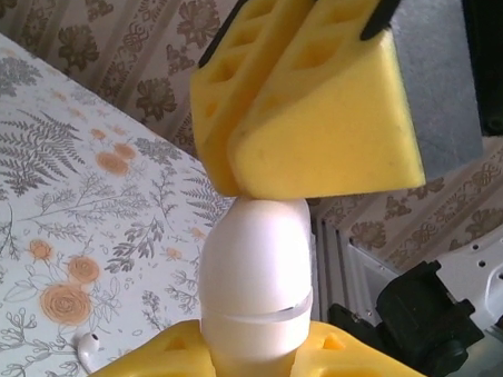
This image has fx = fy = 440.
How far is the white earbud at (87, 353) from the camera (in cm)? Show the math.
True size: about 2.6 cm
Edges: (86, 370), (89, 332)
Size in the image = sqrt((89 - 86)^2 + (370 - 332)^2) = 38 px
Depth = focal length * true size / size in the image = 440 * 2.6 / 38 = 30.1 cm
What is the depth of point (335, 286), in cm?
60.1
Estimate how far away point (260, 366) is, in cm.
7.6
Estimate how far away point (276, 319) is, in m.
0.075
